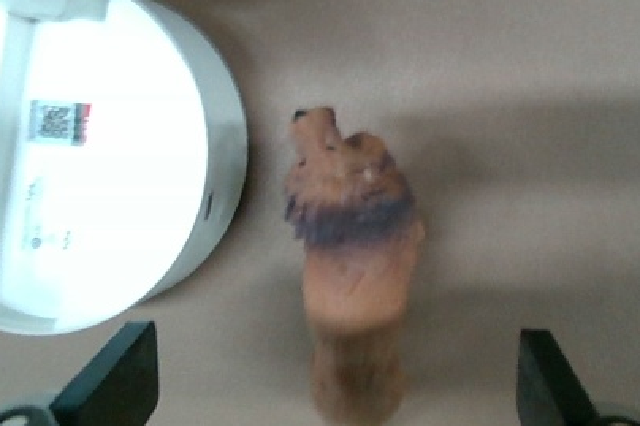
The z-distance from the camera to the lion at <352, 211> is 142 millimeters.
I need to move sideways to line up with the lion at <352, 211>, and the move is 5 millimeters to the right.
